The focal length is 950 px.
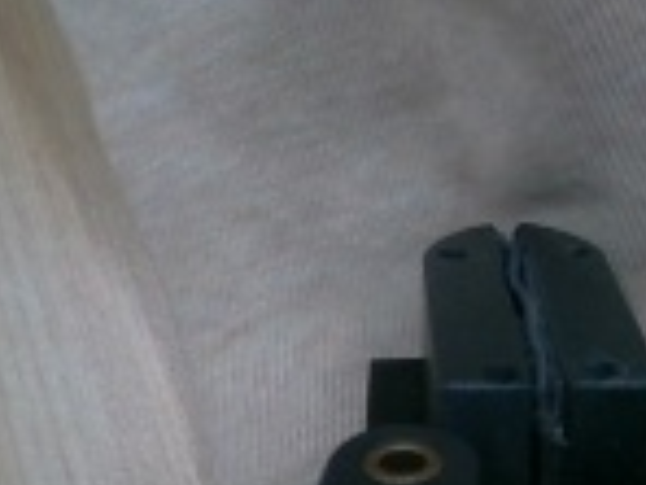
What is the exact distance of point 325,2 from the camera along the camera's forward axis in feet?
0.402

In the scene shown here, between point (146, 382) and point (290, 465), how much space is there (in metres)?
0.027

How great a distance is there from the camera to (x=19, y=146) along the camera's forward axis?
0.136 m

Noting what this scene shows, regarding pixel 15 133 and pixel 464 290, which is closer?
pixel 464 290

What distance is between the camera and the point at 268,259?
0.375ft

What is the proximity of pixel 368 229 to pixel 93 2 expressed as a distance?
6.0cm

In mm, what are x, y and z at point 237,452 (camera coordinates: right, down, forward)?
(-9, 24, 111)

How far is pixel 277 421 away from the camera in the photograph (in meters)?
0.106

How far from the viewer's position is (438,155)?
0.367 feet

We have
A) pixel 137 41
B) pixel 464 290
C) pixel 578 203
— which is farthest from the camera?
pixel 137 41

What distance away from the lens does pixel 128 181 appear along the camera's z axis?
13.1 centimetres

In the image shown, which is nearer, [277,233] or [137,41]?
[277,233]

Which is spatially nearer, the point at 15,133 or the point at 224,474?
the point at 224,474

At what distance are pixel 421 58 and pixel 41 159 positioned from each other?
2.17 inches

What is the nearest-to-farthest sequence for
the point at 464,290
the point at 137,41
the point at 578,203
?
the point at 464,290, the point at 578,203, the point at 137,41

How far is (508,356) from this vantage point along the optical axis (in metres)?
0.071

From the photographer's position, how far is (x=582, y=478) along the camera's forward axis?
6.7cm

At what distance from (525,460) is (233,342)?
0.057 metres

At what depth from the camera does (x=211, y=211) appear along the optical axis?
0.413 feet

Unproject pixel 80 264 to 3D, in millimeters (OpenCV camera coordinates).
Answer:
(-31, 3, 128)

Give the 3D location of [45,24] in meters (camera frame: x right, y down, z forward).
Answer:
(-0.040, -0.032, 0.143)
